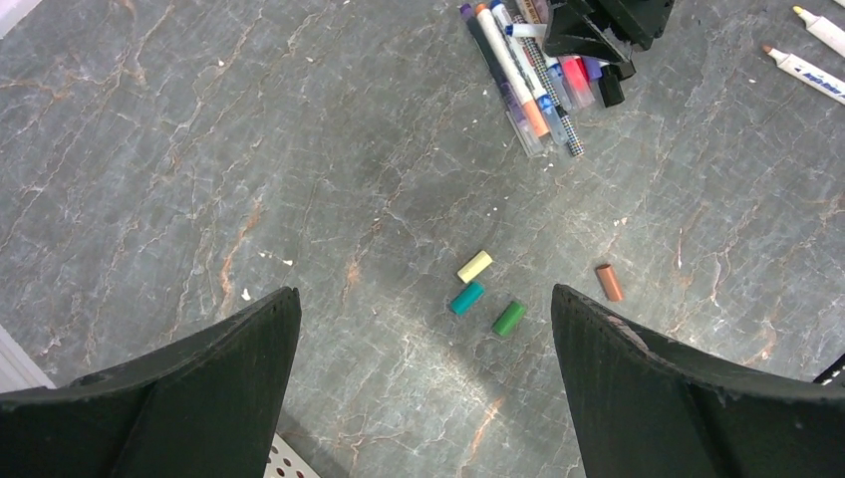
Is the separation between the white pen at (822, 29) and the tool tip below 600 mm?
Yes
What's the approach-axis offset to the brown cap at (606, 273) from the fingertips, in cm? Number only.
12.5
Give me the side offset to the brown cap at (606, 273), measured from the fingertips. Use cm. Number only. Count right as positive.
+15.1
